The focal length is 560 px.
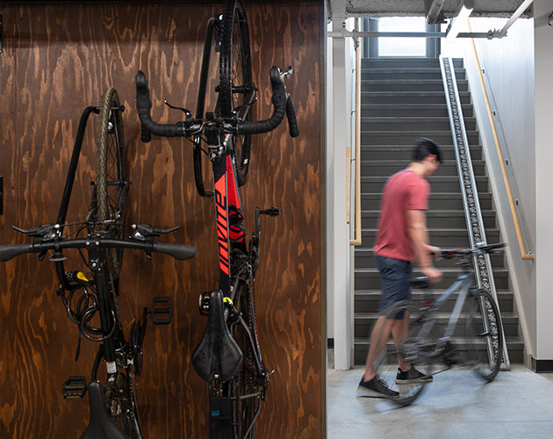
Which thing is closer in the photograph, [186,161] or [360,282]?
[186,161]

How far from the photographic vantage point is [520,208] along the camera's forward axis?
15.3 feet

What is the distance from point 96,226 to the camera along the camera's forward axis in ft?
7.97

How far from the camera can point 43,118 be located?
2793 mm

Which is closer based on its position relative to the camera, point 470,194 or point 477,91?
point 470,194

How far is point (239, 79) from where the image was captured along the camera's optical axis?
9.05 ft

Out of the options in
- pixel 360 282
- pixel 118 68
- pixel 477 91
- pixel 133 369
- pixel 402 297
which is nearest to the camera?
pixel 133 369

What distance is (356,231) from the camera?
4.43 m

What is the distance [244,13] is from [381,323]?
2.00 m

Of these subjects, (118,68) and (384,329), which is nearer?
(118,68)

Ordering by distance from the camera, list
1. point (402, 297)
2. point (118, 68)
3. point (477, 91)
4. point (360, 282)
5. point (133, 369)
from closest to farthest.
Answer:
point (133, 369) < point (118, 68) < point (402, 297) < point (360, 282) < point (477, 91)

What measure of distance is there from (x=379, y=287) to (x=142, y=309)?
2.81 m

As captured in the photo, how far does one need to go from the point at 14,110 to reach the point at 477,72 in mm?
5186

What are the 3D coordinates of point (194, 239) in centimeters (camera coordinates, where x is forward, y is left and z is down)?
(281, 42, 10)

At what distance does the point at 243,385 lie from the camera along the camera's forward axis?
2312mm

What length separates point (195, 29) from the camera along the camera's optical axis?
2793mm

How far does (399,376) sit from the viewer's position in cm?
365

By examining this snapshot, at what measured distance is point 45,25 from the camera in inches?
110

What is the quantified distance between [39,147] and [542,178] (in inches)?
139

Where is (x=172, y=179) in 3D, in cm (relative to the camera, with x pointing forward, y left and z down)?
(281, 53, -20)

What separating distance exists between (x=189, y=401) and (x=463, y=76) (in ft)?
21.3

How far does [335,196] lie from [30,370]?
246 centimetres

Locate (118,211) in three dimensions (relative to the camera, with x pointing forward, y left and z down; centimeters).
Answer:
(254, 72, -4)
